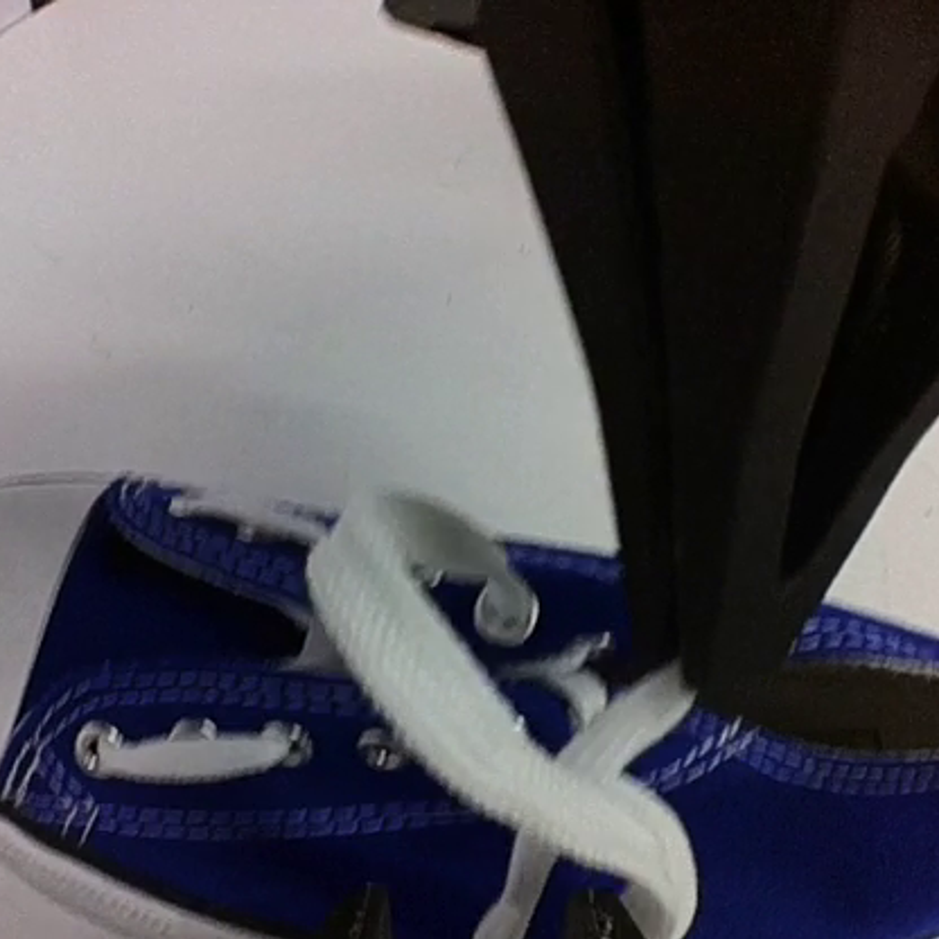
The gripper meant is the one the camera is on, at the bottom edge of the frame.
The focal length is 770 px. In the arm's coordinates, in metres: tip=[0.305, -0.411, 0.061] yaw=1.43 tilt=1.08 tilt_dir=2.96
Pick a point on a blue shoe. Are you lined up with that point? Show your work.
Blue shoe: pixel (127, 678)
Going straight down, the gripper lands at: (478, 932)
Gap right in the picture ≈ -0.060 m
Gap up in the picture ≈ 0.036 m
Picture right, in the arm's axes = (cos(yaw), sin(yaw)) = (cos(1.43), sin(1.43)) = (0.140, 0.990)
Picture up, in the arm's axes = (-sin(yaw), cos(yaw)) = (-0.990, 0.140)
Move = gap right · picture right + gap up · picture up = -0.060 · (0.140, 0.990) + 0.036 · (-0.990, 0.140) = (-0.044, -0.054) m
Goal = tip + move = (0.305, -0.411) + (-0.044, -0.054) = (0.261, -0.465) m
Distance to move = √((-0.044)² + (-0.054)²) = 0.070 m
Lined up (within 0.02 m)? 0.070 ≥ 0.02, so no
